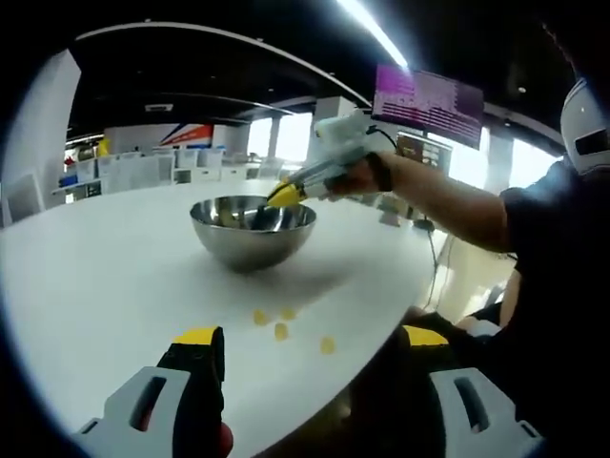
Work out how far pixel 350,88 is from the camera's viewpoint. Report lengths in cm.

~338.9cm.

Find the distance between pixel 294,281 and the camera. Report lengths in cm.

~28.8cm.

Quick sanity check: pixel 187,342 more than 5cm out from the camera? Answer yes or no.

Yes.

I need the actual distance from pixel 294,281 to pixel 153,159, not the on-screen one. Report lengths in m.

~1.688m.

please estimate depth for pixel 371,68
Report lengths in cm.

~244.7cm.

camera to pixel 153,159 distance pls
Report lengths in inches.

~47.1in.

